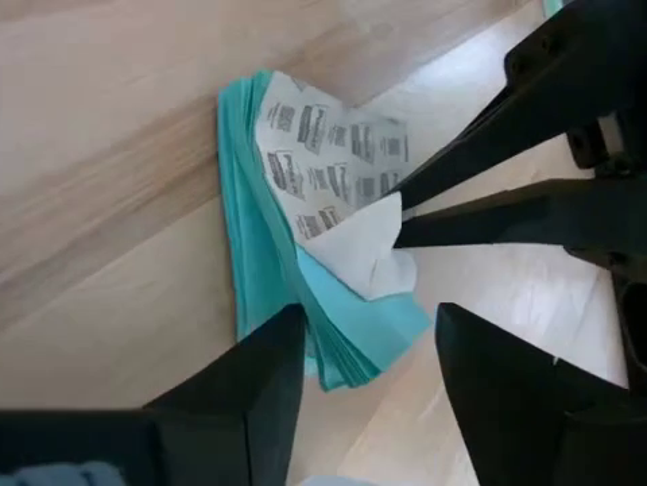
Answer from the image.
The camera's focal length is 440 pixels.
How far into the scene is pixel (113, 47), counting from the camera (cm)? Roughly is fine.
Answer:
I'd estimate 9 centimeters.
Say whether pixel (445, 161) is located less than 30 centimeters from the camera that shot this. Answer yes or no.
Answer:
Yes.
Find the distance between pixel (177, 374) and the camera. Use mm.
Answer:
It's about 100 millimeters away.
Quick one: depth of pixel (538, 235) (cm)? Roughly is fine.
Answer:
13 centimeters from the camera.
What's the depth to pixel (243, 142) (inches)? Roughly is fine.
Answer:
The depth is 4 inches.
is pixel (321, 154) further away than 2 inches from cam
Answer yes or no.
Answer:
Yes.
